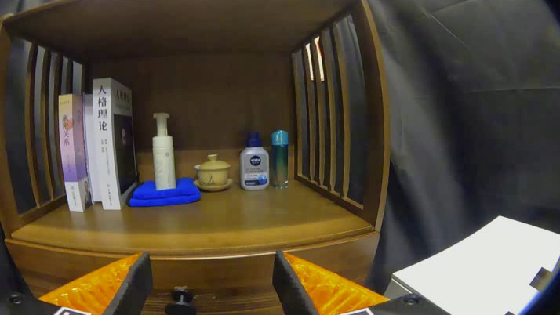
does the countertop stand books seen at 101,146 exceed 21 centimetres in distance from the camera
yes
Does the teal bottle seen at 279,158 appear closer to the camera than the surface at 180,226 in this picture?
no
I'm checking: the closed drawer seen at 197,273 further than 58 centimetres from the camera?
no
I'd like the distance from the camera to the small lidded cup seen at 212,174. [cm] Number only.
50.2
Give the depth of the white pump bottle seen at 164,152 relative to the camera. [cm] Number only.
46.3
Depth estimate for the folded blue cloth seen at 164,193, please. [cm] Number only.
41.9
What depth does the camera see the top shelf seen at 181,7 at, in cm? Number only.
29.9
